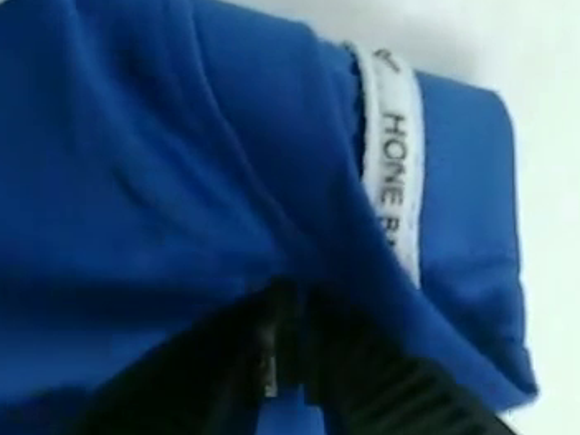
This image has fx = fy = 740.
Question: Estimate the real-world distance between point column 557, row 372 and the white label at column 394, row 182. (Unit: centimeters) Answer in a sentence.
Answer: From point column 557, row 372 to the white label at column 394, row 182 it is 5.8 cm.

Question: What distance is point column 275, row 338 from the camera at, in centimeters? Answer in a sentence.
Answer: Point column 275, row 338 has a depth from the camera of 12.3 cm.

Question: Out of point column 557, row 372 and the white label at column 394, row 182, which one is the farther away? Answer in a sentence.
Answer: Comparing how far point column 557, row 372 and the white label at column 394, row 182 are from the camera, the farther is point column 557, row 372.

